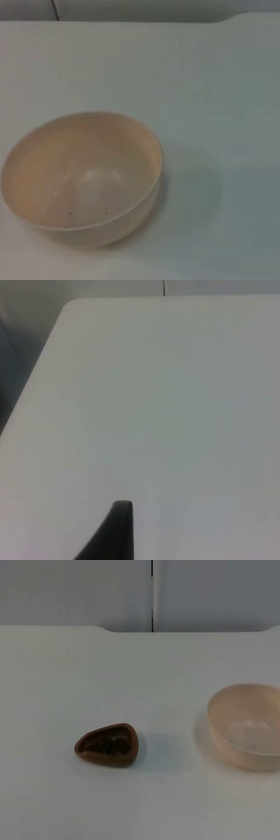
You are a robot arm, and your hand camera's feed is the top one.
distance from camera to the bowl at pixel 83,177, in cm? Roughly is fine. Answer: 51 centimeters.
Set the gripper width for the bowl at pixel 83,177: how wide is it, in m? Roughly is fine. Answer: 0.14 meters.
